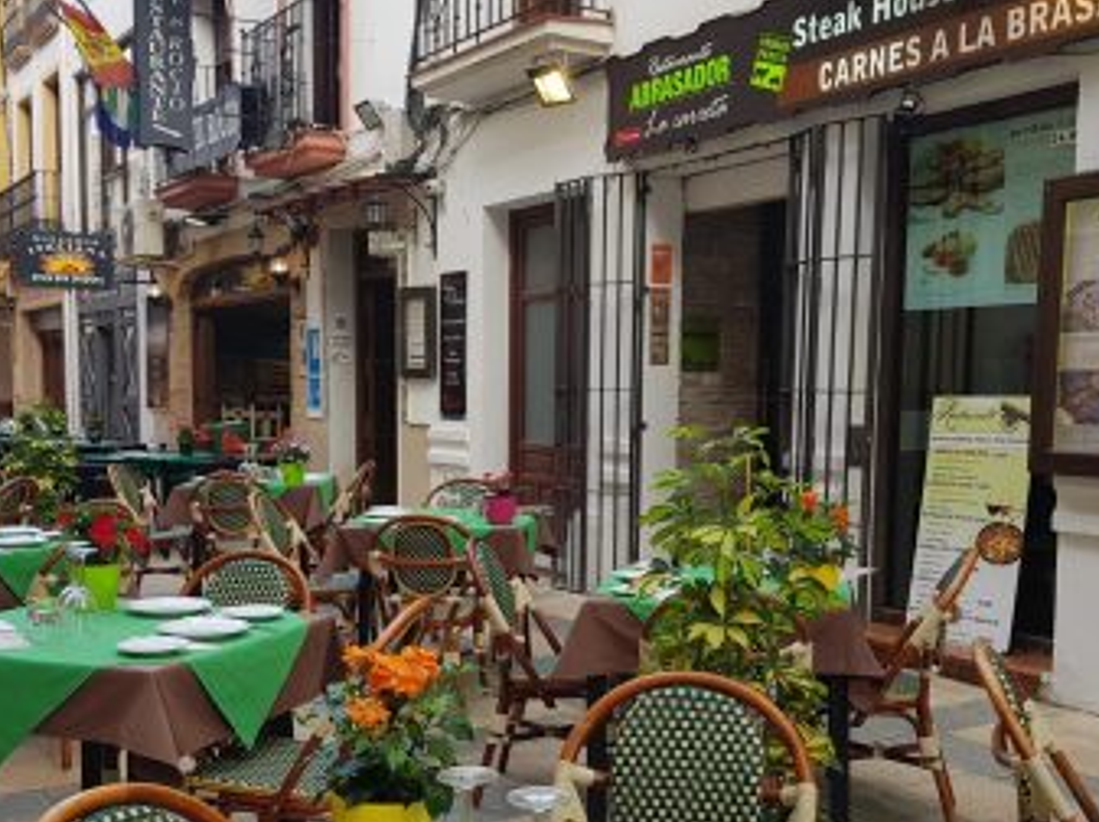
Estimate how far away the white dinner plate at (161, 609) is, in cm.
411.3
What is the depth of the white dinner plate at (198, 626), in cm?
380.0
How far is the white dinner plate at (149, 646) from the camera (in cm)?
355.5
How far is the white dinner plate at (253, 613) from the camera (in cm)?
412.1
